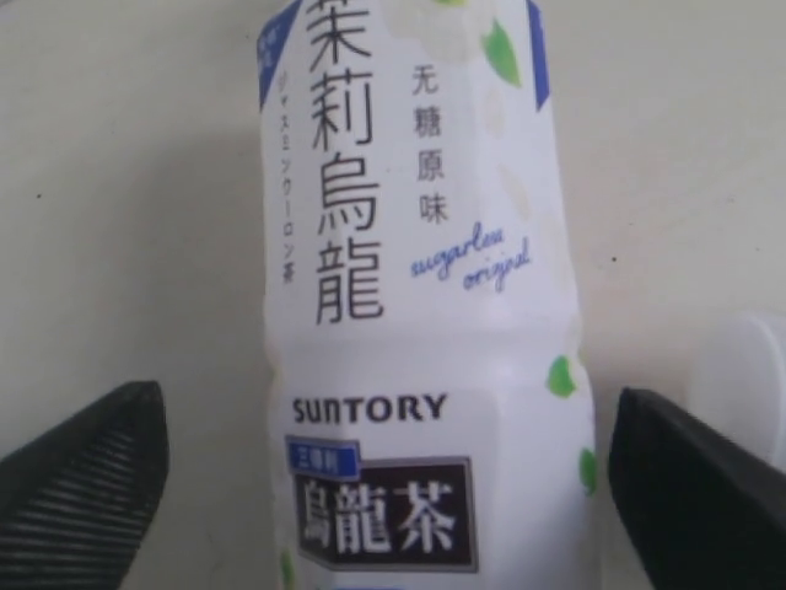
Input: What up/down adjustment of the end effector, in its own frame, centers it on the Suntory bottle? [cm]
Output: Up: 3.2 cm
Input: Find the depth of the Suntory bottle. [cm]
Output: 9.7 cm
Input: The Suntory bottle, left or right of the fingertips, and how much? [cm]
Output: Right: 0.3 cm
